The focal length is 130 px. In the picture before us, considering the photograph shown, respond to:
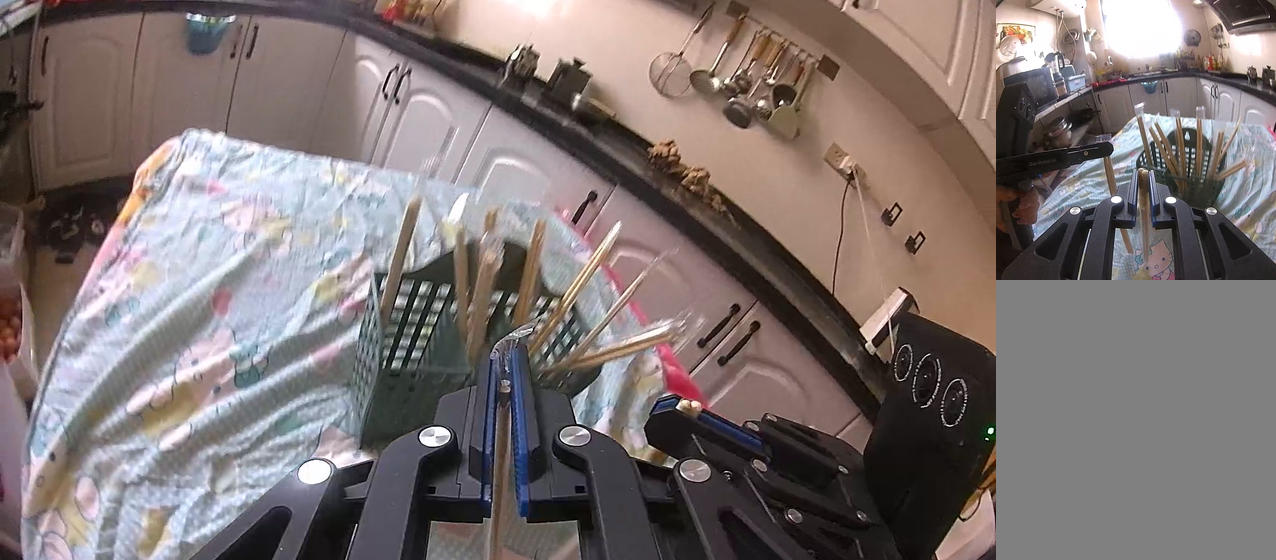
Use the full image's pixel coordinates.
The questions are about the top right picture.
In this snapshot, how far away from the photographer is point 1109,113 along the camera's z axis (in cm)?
162.9

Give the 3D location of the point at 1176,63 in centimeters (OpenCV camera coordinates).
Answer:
(60.0, -115.1, 168.1)

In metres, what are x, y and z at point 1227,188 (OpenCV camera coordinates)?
(0.235, 0.124, 0.264)

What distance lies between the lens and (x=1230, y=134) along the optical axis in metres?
0.444

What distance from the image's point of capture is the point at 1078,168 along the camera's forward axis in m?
0.469

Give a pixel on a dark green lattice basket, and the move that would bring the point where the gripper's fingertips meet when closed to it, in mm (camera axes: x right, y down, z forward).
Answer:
[1196, 183], offset (101, 41, 85)

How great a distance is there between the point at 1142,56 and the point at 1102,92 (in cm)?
89.1

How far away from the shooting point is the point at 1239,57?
3.165 ft

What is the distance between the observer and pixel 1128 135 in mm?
609

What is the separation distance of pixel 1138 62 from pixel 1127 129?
1590 mm

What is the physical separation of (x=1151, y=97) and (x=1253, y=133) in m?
1.234

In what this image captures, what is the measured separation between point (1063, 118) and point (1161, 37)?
182.0cm

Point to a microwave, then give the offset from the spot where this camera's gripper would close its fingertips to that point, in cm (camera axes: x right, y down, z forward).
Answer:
[1040,88], offset (-60.6, -35.8, 49.6)

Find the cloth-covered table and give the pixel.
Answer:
(1258, 194)

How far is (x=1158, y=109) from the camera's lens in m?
1.571

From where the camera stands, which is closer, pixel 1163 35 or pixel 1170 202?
pixel 1170 202

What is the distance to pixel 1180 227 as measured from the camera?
53 millimetres

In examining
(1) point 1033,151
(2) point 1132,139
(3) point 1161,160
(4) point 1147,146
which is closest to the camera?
(4) point 1147,146

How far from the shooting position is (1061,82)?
0.886 meters

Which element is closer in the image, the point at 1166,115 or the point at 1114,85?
the point at 1114,85
